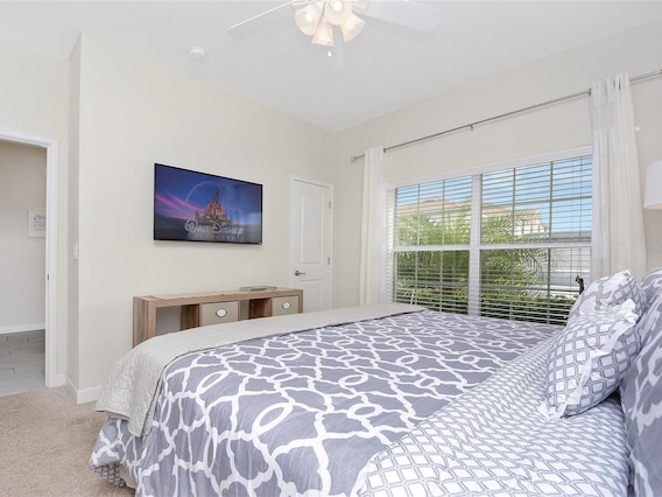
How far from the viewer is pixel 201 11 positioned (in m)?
2.33

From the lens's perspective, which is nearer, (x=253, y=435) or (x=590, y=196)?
(x=253, y=435)

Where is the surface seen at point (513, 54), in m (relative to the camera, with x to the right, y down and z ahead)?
(1.45, -1.55, 2.88)

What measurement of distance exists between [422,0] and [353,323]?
2093 mm

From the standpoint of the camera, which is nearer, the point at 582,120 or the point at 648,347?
the point at 648,347

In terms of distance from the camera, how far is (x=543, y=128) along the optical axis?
2.93 meters

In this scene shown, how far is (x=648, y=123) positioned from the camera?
248 centimetres

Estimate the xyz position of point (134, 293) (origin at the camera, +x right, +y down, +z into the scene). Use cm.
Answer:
(-159, 36, 278)

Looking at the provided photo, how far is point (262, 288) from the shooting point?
3.42 meters

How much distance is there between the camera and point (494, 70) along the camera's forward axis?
10.2ft

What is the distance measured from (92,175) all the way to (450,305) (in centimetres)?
328

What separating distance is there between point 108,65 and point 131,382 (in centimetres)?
250

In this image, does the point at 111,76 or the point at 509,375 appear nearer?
the point at 509,375

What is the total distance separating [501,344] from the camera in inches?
63.6

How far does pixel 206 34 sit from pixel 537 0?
7.43 ft

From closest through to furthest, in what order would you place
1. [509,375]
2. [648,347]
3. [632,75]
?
[648,347], [509,375], [632,75]

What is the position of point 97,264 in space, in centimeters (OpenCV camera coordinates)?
(-177, 12, 259)

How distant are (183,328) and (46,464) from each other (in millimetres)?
1374

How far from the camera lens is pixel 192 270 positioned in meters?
3.17

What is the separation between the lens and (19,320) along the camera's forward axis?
14.9 feet

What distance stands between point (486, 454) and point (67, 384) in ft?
10.7

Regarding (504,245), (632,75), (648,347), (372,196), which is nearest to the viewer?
(648,347)

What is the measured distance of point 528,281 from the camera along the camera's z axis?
120 inches
